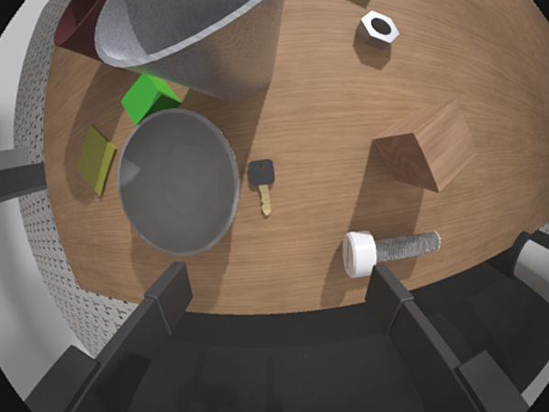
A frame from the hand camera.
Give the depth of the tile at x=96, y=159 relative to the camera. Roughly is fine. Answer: Roughly 16 cm from the viewpoint.
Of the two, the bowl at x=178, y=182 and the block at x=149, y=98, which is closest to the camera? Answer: It looks like the block is nearer.
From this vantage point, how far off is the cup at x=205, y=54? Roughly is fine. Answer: Looks like 5 cm.
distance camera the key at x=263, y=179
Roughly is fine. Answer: About 16 cm from the camera.
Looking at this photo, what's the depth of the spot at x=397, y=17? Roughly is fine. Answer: It's roughly 11 cm from the lens.
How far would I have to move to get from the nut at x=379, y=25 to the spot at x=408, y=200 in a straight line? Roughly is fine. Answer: It comes to 17 cm.
